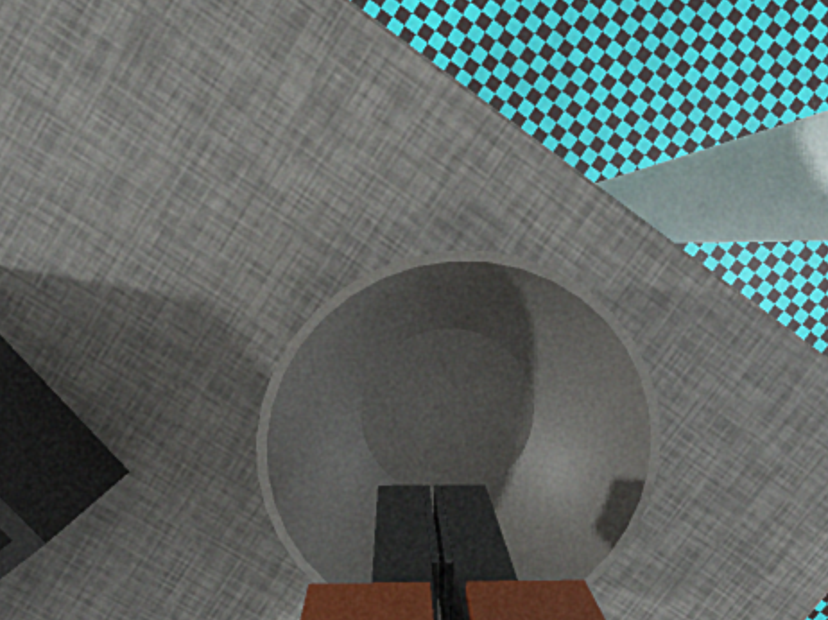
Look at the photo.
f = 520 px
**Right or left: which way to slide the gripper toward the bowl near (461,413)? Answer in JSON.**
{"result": "right"}

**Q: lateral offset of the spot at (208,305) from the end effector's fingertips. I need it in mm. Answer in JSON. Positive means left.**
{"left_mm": 77}

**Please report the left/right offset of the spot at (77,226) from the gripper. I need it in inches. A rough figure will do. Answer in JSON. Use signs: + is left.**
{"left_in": 5}

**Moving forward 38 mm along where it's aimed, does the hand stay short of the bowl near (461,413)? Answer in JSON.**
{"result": true}

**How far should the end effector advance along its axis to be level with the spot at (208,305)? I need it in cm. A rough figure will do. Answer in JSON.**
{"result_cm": 7}

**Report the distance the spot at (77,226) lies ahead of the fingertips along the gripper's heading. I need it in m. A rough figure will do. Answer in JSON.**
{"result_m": 0.07}

